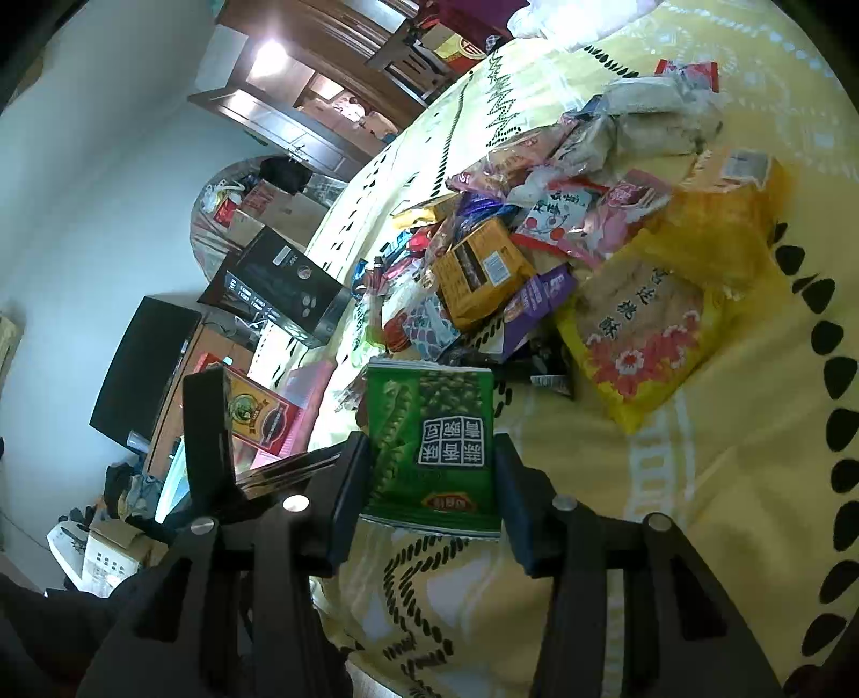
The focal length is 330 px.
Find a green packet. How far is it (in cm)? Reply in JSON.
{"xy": [428, 413], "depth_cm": 11.6}
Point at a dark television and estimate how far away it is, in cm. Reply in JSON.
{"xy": [159, 333], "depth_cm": 135.5}
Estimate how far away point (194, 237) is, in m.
1.676
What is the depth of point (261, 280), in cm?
41.8
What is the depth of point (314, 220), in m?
1.854
